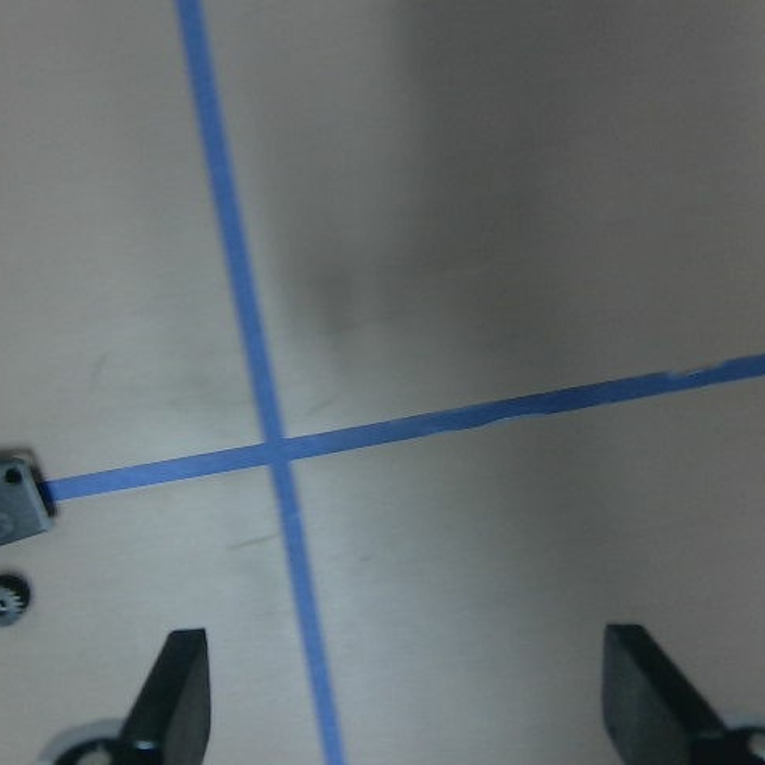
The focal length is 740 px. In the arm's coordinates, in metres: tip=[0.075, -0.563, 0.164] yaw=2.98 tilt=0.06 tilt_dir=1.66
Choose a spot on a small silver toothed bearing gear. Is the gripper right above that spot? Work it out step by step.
Small silver toothed bearing gear: pixel (2, 601)
Going straight down, the gripper lands at: (369, 447)
Offset right in the image ≈ -0.170 m
Offset up in the image ≈ -0.068 m
Image right, in the arm's axes = (cos(yaw), sin(yaw)) = (cos(2.98), sin(2.98)) = (-0.987, 0.161)
Image up, in the arm's axes = (-sin(yaw), cos(yaw)) = (-0.161, -0.987)
Move = offset right × image right + offset up × image up = -0.170 × (-0.987, 0.161) + (-0.068) × (-0.161, -0.987) = (0.179, 0.040) m
Goal = tip + move = (0.075, -0.563) + (0.179, 0.040) = (0.254, -0.523) m
Length of the move = √(0.179² + 0.040²) = 0.183 m
Lined up (within 0.02 m)? 0.183 ≥ 0.02, so no
